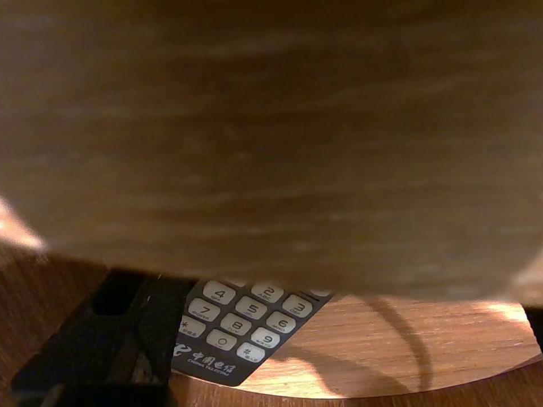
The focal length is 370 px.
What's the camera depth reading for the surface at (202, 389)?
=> Roughly 7.8 inches from the viewpoint.
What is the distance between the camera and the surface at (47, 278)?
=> Close to 4.8 inches.
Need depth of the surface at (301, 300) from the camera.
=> The depth is 5.4 inches.
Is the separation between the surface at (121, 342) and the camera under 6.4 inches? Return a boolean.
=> True
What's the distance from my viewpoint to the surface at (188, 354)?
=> 6.0 inches, roughly.
